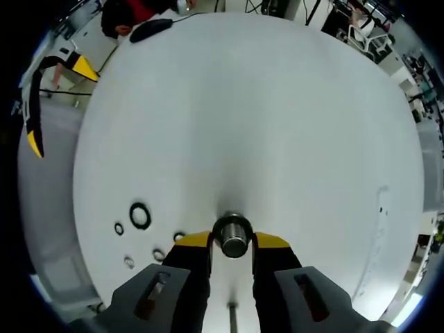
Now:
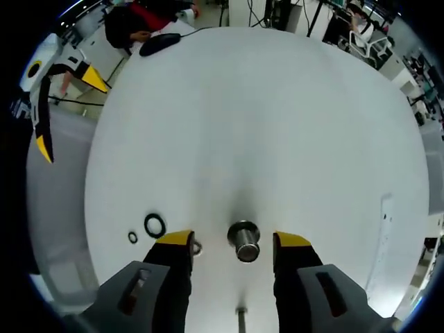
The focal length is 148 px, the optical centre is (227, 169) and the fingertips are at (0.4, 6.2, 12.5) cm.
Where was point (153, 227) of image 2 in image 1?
[139, 217]
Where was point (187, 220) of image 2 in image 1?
[173, 212]
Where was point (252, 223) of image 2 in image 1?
[240, 218]
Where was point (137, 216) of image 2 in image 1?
[122, 207]
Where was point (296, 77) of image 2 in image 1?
[291, 67]
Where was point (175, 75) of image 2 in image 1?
[165, 61]
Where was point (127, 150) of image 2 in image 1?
[114, 140]
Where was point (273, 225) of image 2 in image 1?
[261, 221]
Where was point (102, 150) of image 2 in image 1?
[89, 141]
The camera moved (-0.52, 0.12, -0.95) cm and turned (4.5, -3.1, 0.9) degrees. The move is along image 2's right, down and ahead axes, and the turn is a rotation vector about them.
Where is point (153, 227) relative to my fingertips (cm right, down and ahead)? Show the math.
Match in image 1: (139, 217)
Lens distortion: too large to triangulate
Estimated depth ≈ 16.5 cm
Right of the camera ≈ -9.6 cm
Down from the camera ≈ 7.5 cm
Offset = (right, down, depth) − fingertips = (-9.6, 7.5, 16.5) − (0.4, 6.2, 12.5) = (-10.0, 1.3, 4.0) cm
Between the fingers? no
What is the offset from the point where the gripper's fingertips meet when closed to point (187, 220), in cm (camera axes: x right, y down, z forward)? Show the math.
Match in image 1: (173, 212)
Lens distortion: small
Without the rotation = (173, 212) rotated by (-4.5, 3.1, -0.9) degrees = (181, 225)
Disparity in x = 181 − 187 = -6 px, too small to triangulate
Estimated depth ≈ 16.6 cm
Right of the camera ≈ -4.8 cm
Down from the camera ≈ 6.2 cm
Offset = (right, down, depth) − fingertips = (-4.8, 6.2, 16.6) − (0.4, 6.2, 12.5) = (-5.2, 0.0, 4.1) cm
Between the fingers? no
